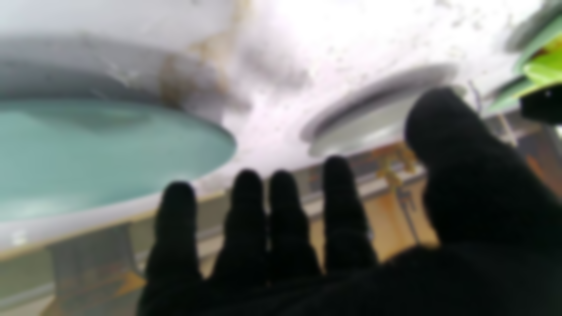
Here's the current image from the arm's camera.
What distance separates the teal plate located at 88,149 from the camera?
14.0 centimetres
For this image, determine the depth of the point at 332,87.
17.7 centimetres
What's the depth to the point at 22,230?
28.9 centimetres
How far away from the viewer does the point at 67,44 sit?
8.2 centimetres
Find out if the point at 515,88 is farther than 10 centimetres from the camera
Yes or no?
Yes
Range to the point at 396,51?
15.6 centimetres
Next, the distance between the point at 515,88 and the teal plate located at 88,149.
50.4 centimetres
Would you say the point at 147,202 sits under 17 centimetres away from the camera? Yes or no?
No
